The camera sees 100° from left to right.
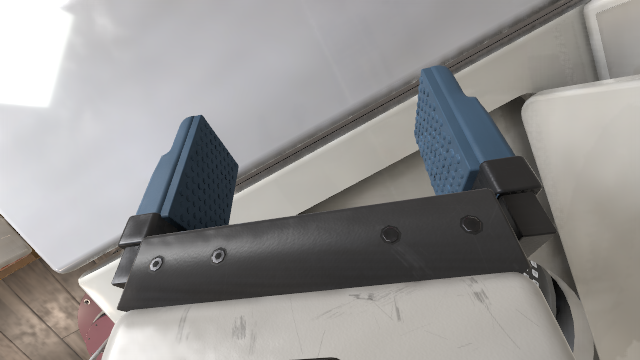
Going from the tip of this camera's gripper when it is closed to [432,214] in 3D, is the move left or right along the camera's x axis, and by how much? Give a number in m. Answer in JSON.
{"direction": "right", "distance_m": 0.029}

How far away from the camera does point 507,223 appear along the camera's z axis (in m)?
0.06

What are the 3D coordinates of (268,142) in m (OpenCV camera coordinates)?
(-0.045, -0.032, 0.233)

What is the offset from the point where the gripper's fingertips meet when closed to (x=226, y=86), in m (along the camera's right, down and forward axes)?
(-0.074, -0.050, 0.091)

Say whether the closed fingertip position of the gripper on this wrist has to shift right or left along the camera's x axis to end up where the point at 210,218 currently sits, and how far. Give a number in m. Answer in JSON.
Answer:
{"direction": "left", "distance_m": 0.044}

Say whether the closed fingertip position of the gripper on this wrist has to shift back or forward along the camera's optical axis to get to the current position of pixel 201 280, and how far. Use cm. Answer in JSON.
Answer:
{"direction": "back", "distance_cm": 6.3}

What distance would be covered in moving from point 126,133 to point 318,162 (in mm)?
161

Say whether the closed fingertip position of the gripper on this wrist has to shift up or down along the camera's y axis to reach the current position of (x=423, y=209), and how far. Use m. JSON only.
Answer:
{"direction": "down", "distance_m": 0.033}

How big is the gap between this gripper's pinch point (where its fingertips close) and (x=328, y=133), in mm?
160

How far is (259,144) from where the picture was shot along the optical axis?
0.23 m

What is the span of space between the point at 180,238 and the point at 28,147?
0.25 m

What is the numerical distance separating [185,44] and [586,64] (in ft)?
1.09

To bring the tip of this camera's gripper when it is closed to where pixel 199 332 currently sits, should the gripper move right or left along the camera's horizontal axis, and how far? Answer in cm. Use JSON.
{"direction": "left", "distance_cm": 2.3}

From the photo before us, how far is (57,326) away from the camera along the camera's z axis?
1.28m

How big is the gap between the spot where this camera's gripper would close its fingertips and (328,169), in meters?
0.11

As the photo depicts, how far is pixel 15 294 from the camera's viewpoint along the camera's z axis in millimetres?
1226

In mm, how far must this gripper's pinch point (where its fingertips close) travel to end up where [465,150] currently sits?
69

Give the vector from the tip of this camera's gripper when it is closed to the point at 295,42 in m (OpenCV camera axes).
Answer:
(-0.017, -0.084, 0.087)

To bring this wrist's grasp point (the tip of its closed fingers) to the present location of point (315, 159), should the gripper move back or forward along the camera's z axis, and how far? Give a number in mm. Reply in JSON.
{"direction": "forward", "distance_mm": 106}

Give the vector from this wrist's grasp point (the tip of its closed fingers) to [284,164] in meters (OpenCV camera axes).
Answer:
(-0.029, 0.012, 0.112)
